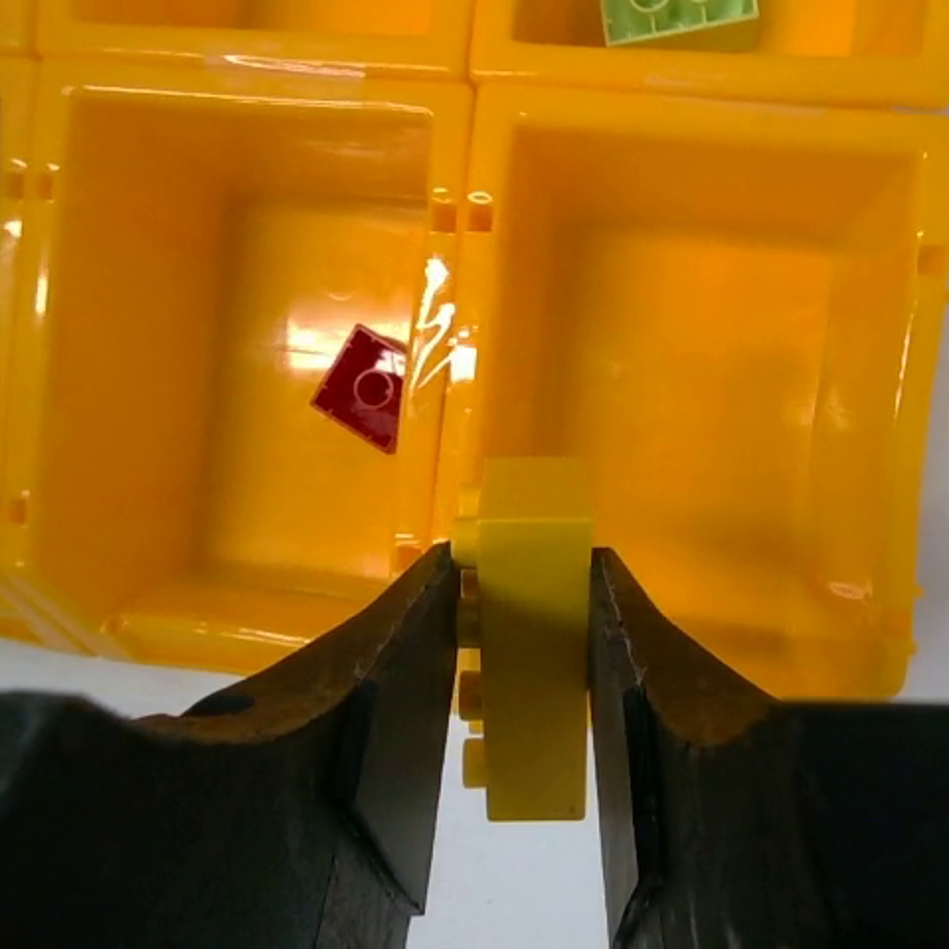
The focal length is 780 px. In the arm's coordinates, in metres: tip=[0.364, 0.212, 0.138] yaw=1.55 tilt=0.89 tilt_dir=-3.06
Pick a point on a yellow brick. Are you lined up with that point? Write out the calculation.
Yellow brick: at (536, 633)
Spot straight below the gripper: (524, 566)
Offset right in the picture ≈ 0.005 m
Offset up in the picture ≈ -0.010 m
Picture right, in the arm's axes = (cos(yaw), sin(yaw)) = (cos(1.55), sin(1.55)) = (0.021, 1.000)
Picture up, in the arm's axes = (-sin(yaw), cos(yaw)) = (-1.000, 0.021)
Move = offset right × picture right + offset up × picture up = 0.005 × (0.021, 1.000) + (-0.010) × (-1.000, 0.021) = (0.010, 0.005) m
Target = tip + move = (0.364, 0.212) + (0.010, 0.005) = (0.374, 0.217) m
Length of the move = √(0.010² + 0.005²) = 0.011 m
Lined up (within 0.02 m)? 0.011 < 0.02, so yes
